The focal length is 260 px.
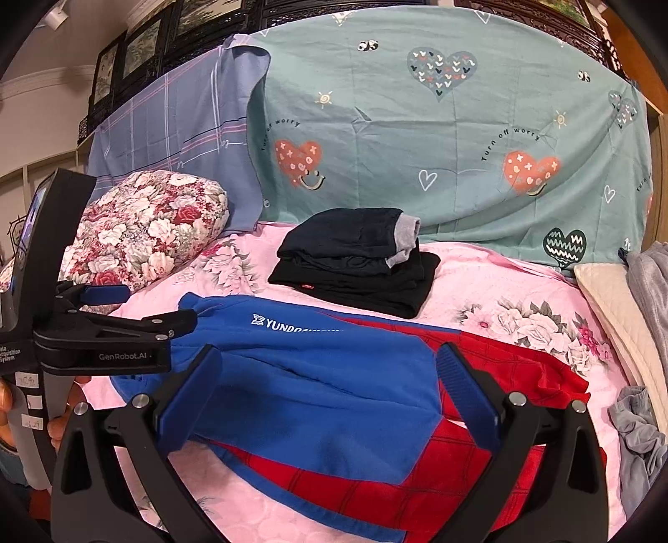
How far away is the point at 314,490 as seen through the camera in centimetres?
15.6

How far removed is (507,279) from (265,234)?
0.598 m

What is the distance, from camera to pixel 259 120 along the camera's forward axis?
60.2 centimetres

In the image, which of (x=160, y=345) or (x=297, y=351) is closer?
(x=160, y=345)

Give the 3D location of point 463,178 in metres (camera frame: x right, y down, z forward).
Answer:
(0.299, -0.210, 0.496)

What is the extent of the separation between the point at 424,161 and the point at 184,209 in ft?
1.930

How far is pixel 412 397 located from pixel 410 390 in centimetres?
1.2

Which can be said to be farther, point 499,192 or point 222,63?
point 222,63

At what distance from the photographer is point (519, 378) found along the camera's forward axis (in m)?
0.243

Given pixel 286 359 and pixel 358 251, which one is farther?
pixel 358 251

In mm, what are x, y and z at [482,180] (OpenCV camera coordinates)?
(339, -205, 477)

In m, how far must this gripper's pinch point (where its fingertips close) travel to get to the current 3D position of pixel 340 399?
0.140

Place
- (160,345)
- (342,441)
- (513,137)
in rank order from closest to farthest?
1. (160,345)
2. (342,441)
3. (513,137)

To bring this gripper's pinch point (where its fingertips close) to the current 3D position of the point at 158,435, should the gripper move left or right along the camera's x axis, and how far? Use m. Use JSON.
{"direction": "left", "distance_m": 0.052}

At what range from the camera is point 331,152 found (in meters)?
0.579

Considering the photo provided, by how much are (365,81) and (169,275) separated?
653 mm

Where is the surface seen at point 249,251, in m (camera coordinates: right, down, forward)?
(-0.196, -0.049, 0.603)

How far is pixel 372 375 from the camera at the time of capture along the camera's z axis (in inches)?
10.83

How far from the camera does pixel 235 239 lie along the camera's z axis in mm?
645

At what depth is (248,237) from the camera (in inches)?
25.86

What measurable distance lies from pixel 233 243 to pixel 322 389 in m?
0.485

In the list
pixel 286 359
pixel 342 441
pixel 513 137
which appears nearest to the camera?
pixel 342 441

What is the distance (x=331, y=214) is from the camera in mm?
530

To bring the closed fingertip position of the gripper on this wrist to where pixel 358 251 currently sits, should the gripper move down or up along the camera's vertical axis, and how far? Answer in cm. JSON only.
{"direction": "up", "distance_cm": 7.2}

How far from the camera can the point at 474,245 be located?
51.0 centimetres

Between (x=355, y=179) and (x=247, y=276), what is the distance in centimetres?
33.8

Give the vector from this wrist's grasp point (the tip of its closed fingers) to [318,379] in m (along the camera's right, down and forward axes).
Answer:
(-0.015, 0.081, 0.134)
